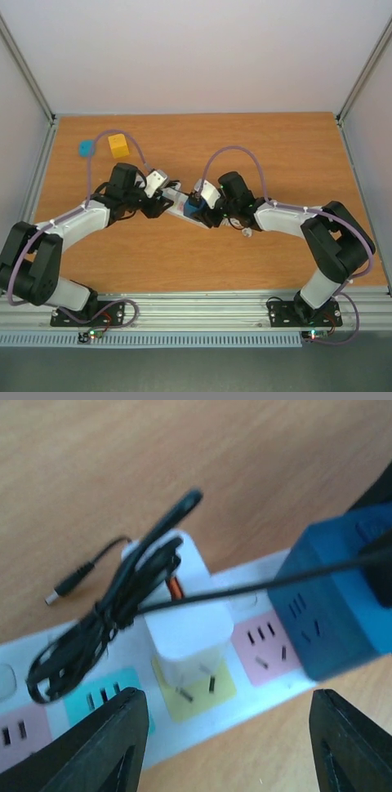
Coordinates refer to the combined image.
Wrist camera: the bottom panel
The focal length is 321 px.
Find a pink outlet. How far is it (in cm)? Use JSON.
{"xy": [267, 646], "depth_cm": 17.0}
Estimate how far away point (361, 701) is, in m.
0.196
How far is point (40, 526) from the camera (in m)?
0.210
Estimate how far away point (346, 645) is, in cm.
12.5
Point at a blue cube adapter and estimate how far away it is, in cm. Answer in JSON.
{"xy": [328, 612], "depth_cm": 12.9}
